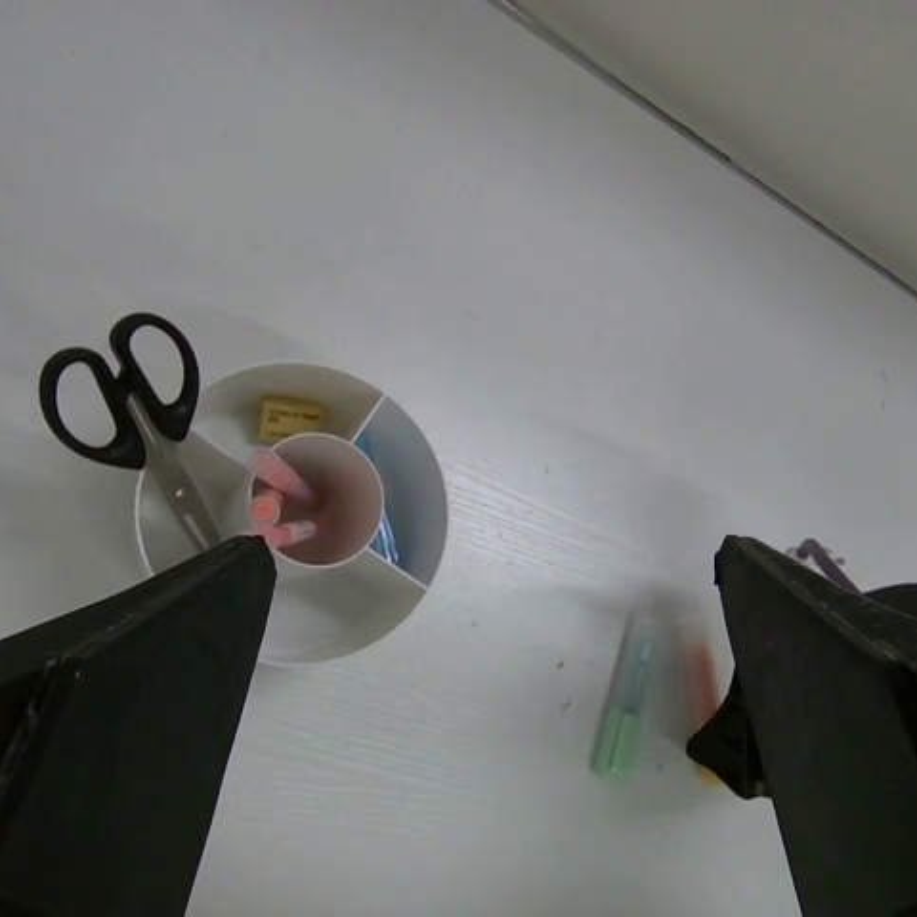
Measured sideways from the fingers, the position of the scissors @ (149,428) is 6.0 in left.
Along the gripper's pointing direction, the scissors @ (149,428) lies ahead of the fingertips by 5.2 in.
